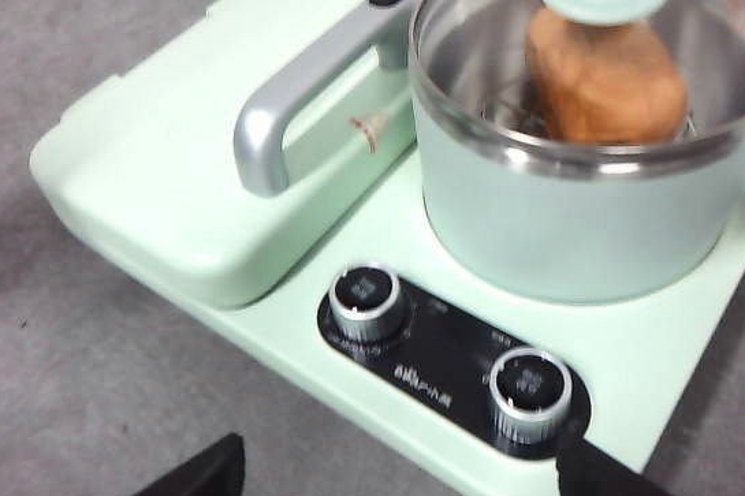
Q: in the tool frame, how should the end effector translate to align with the orange-brown potato located at [606, 81]? Give it in millimetres. Number only. Count right and down as positive.
Answer: (84, -66)
How far ahead of the fingertips, in the direction they point, is the orange-brown potato located at [606, 81]? Give it in millimetres. Number only.
Answer: 164
